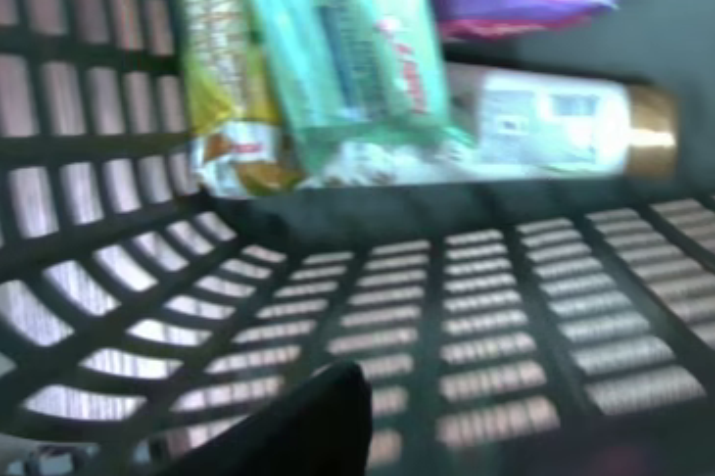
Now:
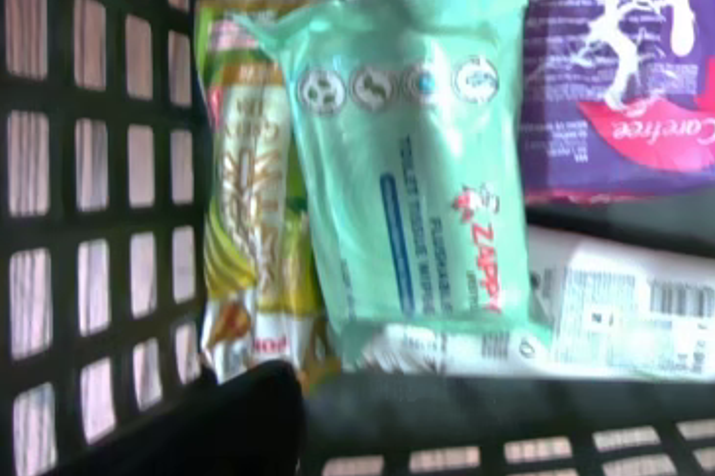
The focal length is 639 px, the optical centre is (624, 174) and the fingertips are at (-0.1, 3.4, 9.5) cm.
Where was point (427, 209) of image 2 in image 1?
[357, 34]
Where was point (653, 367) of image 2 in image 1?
[558, 161]
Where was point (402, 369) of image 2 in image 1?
[359, 180]
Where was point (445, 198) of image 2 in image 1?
[371, 24]
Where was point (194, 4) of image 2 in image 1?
out of view
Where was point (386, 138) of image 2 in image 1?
out of view
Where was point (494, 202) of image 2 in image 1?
[410, 25]
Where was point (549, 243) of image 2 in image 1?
[466, 72]
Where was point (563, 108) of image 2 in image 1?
out of view
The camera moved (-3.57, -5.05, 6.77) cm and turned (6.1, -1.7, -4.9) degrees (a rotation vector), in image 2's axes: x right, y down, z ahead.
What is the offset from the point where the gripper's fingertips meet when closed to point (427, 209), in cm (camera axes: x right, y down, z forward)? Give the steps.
In image 1: (357, 34)
Lens distortion: small
Without the rotation = (357, 34) rotated by (-6.1, 1.7, 4.9) degrees = (393, 84)
Shift in y = 84 − 209 = -125 px
Pixels from centre = 84 − 174 = -90 px
Depth = (focal length × move down − pixels from centre × move ahead) / shift = (639 × (-5.05) − (-90) × 6.77) / (-125) = (-3226.95 − (-609.3)) / (-125) = -2617.65 / (-125) = 20.9 cm
Right of the camera = (x − centre x) × depth / focal length = (427 − 624) × 20.9 / 639 = -6.4 cm
Down from the camera = (y − centre y) × depth / focal length = (209 − 174) × 20.9 / 639 = 1.1 cm
Offset = (right, down, depth) − fingertips = (-6.4, 1.1, 20.9) − (-0.1, 3.4, 9.5) = (-6.3, -2.3, 11.4) cm
Is that point where the fingertips would close? no
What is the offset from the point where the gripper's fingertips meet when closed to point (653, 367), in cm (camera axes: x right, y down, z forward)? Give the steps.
In image 1: (558, 161)
Lens distortion: small
Without the rotation = (558, 161) rotated by (-6.1, 1.7, 4.9) degrees = (575, 224)
Shift in y = 224 − 367 = -143 px
Pixels from centre = 224 − 174 = 50 px
Depth = (focal length × move down − pixels from centre × move ahead) / shift = (639 × (-5.05) − 50 × 6.77) / (-143) = (-3226.95 − 338.5) / (-143) = -3565.45 / (-143) = 24.9 cm
Right of the camera = (x − centre x) × depth / focal length = (653 − 624) × 24.9 / 639 = 1.1 cm
Down from the camera = (y − centre y) × depth / focal length = (367 − 174) × 24.9 / 639 = 7.5 cm
Offset = (right, down, depth) − fingertips = (1.1, 7.5, 24.9) − (-0.1, 3.4, 9.5) = (1.2, 4.1, 15.4) cm
Is that point where the fingertips would close? no
